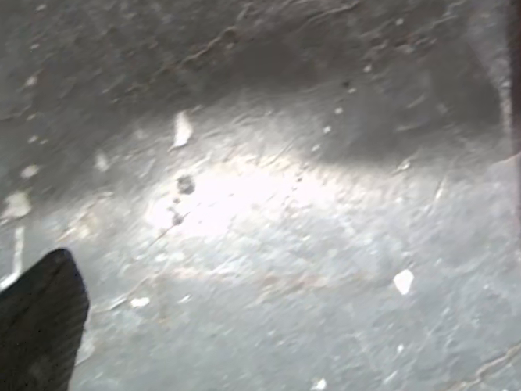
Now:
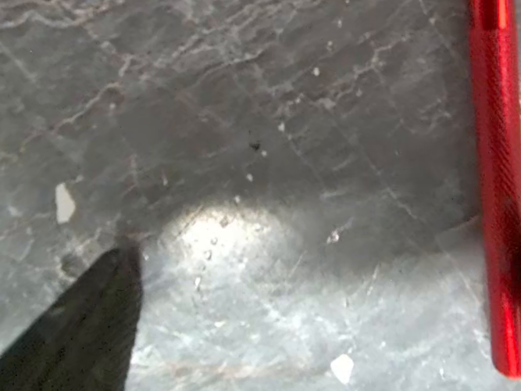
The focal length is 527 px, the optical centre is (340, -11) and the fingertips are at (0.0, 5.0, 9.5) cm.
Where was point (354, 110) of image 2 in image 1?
[428, 56]
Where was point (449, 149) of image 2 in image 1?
[504, 92]
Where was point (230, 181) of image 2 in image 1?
[322, 113]
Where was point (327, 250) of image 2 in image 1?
[397, 176]
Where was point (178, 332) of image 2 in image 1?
[268, 245]
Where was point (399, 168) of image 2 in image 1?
[462, 107]
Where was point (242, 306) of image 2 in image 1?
[323, 224]
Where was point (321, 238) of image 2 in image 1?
[394, 165]
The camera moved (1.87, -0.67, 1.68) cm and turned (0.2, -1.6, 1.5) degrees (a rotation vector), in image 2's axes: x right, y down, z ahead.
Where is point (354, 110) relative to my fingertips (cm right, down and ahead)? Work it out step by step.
Match in image 1: (428, 56)
Lens distortion: small
Without the rotation = (428, 56) rotated by (-0.2, 1.6, -1.5) degrees = (445, 56)
Disparity in x = 445 - 354 = 91 px
Pixels from centre = 445 - 340 = 105 px
Depth = (focal length * move right - pixels from centre * move ahead) / disparity = (527 * 1.87 - 105 * 1.68) / 91 = (985.49 - 176.4) / 91 = 809.09 / 91 = 8.9 cm
Right of the camera = (x - centre x) * depth / focal length = (354 - 340) * 8.9 / 527 = 0.2 cm
Down from the camera = (y - centre y) * depth / focal length = (110 - (-11)) * 8.9 / 527 = 2.0 cm
Offset = (right, down, depth) - fingertips = (0.2, 2.0, 8.9) - (0.0, 5.0, 9.5) = (0.2, -3.0, -0.6) cm
Would the fingertips close on that exact spot? no
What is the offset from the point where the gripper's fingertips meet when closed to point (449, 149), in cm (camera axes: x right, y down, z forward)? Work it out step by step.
Match in image 1: (504, 92)
Lens distortion: small
Without the rotation = (504, 92) rotated by (-0.2, 1.6, -1.5) degrees = (523, 90)
Disparity in x = 523 - 449 = 74 px
Pixels from centre = 523 - 340 = 183 px
Depth = (focal length * move right - pixels from centre * move ahead) / disparity = (527 * 1.87 - 183 * 1.68) / 74 = (985.49 - 307.44) / 74 = 678.05 / 74 = 9.2 cm
Right of the camera: about 1.9 cm
Down from the camera: about 2.6 cm
Offset = (right, down, depth) - fingertips = (1.9, 2.6, 9.2) - (0.0, 5.0, 9.5) = (1.9, -2.4, -0.3) cm
Would the fingertips close on that exact spot? no
